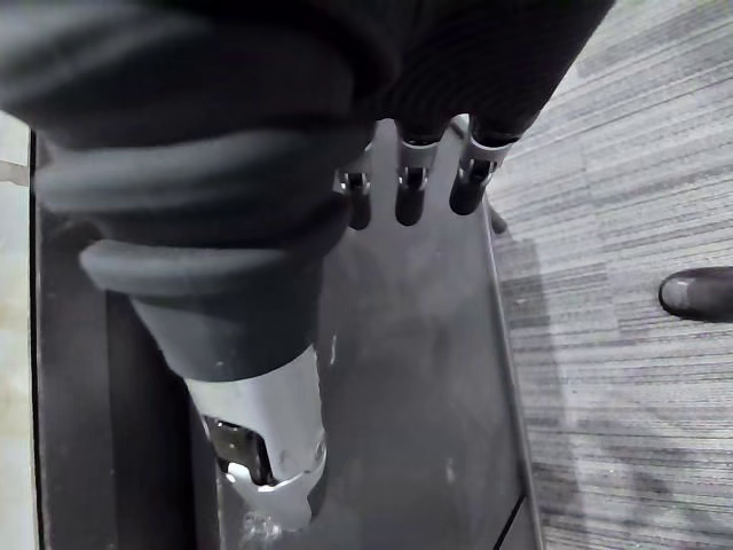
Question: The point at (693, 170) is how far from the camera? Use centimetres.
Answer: 48.2 centimetres.

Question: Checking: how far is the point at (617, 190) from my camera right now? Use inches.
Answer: 21.0 inches.

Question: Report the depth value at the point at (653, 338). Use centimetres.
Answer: 50.0 centimetres.

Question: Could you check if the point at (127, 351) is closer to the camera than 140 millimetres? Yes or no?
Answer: Yes.

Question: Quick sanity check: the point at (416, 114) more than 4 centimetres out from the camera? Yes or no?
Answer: Yes.

